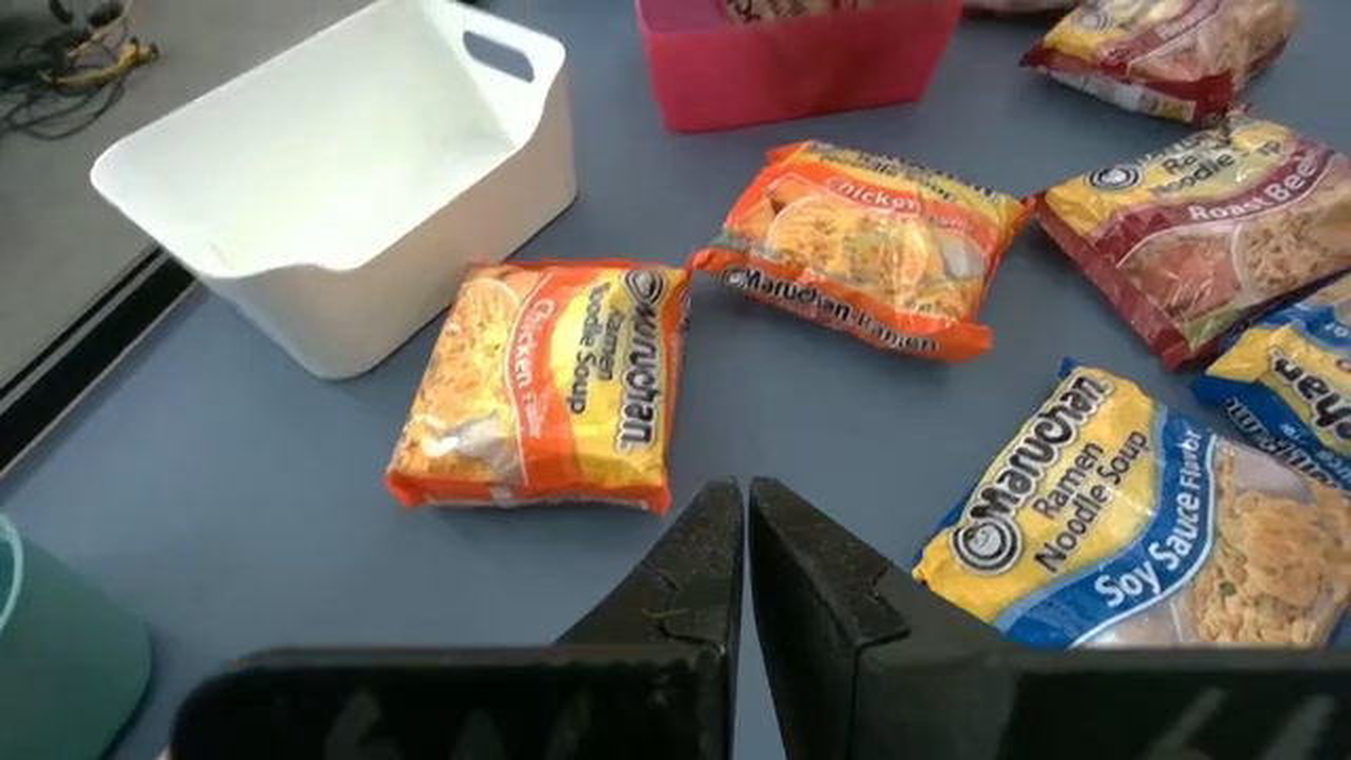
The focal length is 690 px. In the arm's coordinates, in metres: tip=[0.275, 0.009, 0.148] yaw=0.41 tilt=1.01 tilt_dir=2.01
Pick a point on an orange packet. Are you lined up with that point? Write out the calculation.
Orange packet: at (545, 389)
Going straight down, the gripper lands at: (732, 717)
Offset right in the image: about -0.070 m
Offset up in the image: about 0.113 m
Image right, in the arm's axes = (cos(yaw), sin(yaw)) = (cos(0.41), sin(0.41)) = (0.917, 0.399)
Image up, in the arm's axes = (-sin(yaw), cos(yaw)) = (-0.399, 0.917)
Move = offset right * image right + offset up * image up = -0.070 * (0.917, 0.399) + 0.113 * (-0.399, 0.917) = (-0.109, 0.076) m
New position = tip + move = (0.275, 0.009) + (-0.109, 0.076) = (0.166, 0.085) m
Distance to move = sqrt((-0.109)^2 + 0.076^2) = 0.133 m
Lined up (within 0.02 m)? 0.133 >= 0.02, so no
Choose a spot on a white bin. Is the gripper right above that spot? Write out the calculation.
White bin: at (338, 157)
Going straight down, the gripper lands at: (732, 717)
Offset right in the image: about -0.210 m
Offset up in the image: about 0.284 m
Image right, in the arm's axes = (cos(yaw), sin(yaw)) = (cos(0.41), sin(0.41)) = (0.917, 0.399)
Image up, in the arm's axes = (-sin(yaw), cos(yaw)) = (-0.399, 0.917)
Move = offset right * image right + offset up * image up = -0.210 * (0.917, 0.399) + 0.284 * (-0.399, 0.917) = (-0.306, 0.177) m
New position = tip + move = (0.275, 0.009) + (-0.306, 0.177) = (-0.031, 0.186) m
Distance to move = sqrt((-0.306)^2 + 0.177^2) = 0.354 m
Lined up (within 0.02 m)? 0.354 >= 0.02, so no
